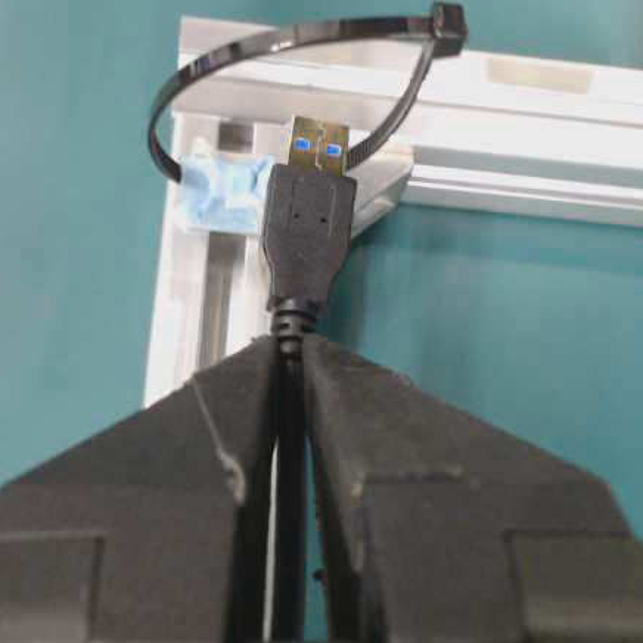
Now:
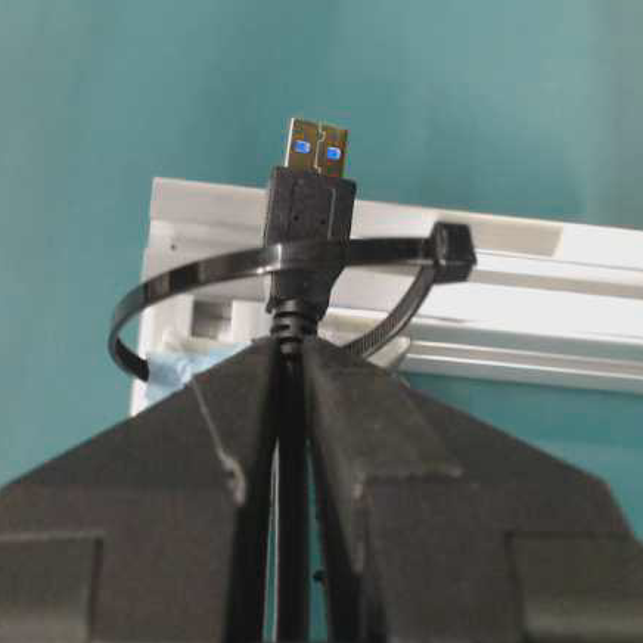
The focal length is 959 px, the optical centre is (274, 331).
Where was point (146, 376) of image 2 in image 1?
[179, 178]
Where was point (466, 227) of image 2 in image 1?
[462, 9]
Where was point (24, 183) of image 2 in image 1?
[61, 35]
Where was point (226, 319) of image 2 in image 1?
[248, 143]
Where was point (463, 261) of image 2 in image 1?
[458, 34]
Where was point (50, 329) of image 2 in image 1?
[88, 162]
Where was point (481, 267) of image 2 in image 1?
[479, 98]
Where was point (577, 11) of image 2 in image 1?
out of view
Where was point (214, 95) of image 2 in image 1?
out of view
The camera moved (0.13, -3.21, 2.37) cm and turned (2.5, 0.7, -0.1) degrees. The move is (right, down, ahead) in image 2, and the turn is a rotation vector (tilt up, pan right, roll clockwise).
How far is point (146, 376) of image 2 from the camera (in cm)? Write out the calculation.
Same point in image 1: (179, 178)
Lens distortion: small
Without the rotation = (179, 178) rotated by (-2.5, -0.7, 0.1) degrees = (168, 220)
Parallax in y = 220 − 376 = -156 px
Pixels from centre = 220 − 331 = -111 px
Depth = (focal length × move down − pixels from centre × move ahead) / parallax = (959 × (-3.21) − (-111) × 2.37) / (-156) = (-3078.39 − (-263.07)) / (-156) = -2815.32 / (-156) = 18.0 cm
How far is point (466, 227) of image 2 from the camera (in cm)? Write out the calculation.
Same point in image 1: (462, 9)
Lens distortion: small
Without the rotation = (462, 9) rotated by (-2.5, -0.7, 0.1) degrees = (448, 56)
Parallax in y = 56 − 227 = -171 px
Pixels from centre = 56 − 331 = -275 px
Depth = (focal length × move down − pixels from centre × move ahead) / parallax = (959 × (-3.21) − (-275) × 2.37) / (-171) = (-3078.39 − (-651.75)) / (-171) = -2426.64 / (-171) = 14.2 cm
